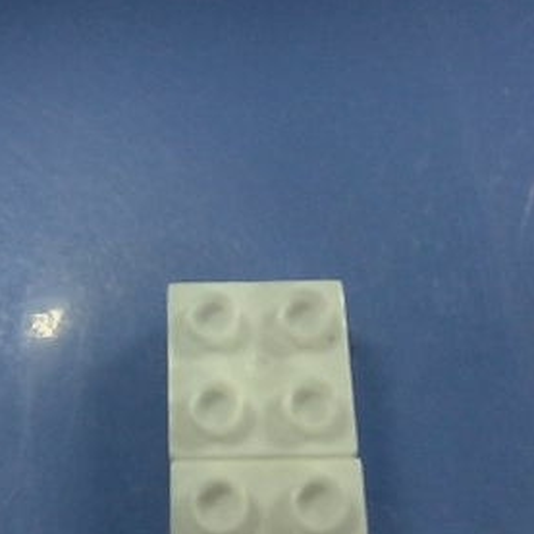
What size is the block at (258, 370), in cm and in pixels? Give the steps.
Actual span ≈ 3.1 cm
Opposite edges: (168, 370), (349, 370)
Apparent span = 349 − 168 = 181 px
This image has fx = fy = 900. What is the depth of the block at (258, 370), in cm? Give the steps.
Distance = focal length × actual span / apparent span = 900 × 3.1 / 181 = 15.4 cm
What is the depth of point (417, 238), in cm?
18.9
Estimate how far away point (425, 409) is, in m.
0.17
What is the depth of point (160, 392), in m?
0.17
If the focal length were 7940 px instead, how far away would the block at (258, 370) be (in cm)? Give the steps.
Distance = focal length × actual span / apparent span = 7940 × 3.1 / 181 = 136.0 cm
